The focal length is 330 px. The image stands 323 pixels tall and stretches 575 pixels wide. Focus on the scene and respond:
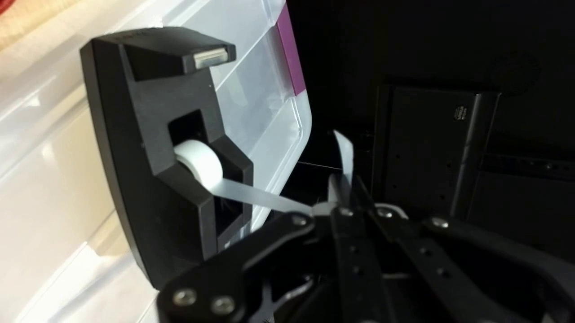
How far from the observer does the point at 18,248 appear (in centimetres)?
17.8

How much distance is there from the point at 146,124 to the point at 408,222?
0.14 m

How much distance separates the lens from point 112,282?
245 mm

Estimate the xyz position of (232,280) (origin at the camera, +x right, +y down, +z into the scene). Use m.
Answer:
(-0.015, 0.032, 0.089)

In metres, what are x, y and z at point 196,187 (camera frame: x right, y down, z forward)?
(-0.052, 0.015, 0.187)

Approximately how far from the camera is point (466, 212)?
66.1cm

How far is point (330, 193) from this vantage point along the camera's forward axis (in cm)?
15.9

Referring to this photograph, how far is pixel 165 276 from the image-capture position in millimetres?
213

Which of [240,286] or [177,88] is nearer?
[240,286]

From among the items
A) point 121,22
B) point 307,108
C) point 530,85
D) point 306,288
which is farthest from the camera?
point 530,85

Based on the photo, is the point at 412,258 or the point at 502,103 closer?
the point at 412,258

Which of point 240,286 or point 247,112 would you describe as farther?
point 247,112

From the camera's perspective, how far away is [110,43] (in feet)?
0.50

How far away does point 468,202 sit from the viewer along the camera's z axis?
0.65 metres

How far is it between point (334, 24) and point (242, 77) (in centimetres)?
38.1

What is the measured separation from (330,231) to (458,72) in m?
0.55

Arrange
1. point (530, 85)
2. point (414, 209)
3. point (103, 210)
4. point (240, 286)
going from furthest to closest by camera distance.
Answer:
1. point (414, 209)
2. point (530, 85)
3. point (103, 210)
4. point (240, 286)

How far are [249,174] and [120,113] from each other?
9.0cm

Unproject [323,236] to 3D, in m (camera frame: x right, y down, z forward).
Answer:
(0.013, 0.028, 0.121)

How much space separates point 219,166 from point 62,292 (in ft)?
0.42

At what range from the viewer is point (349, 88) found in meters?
0.68

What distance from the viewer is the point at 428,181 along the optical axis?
665 millimetres

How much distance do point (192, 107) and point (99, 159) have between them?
71mm
